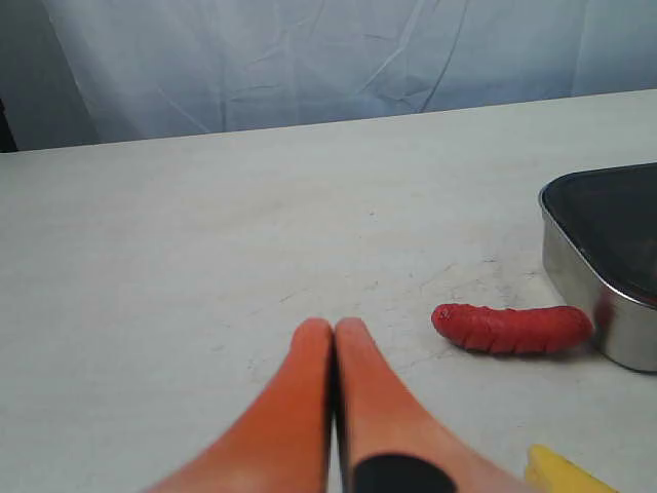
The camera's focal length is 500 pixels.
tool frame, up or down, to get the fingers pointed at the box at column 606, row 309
down

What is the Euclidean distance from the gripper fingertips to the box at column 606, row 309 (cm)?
25.2 centimetres

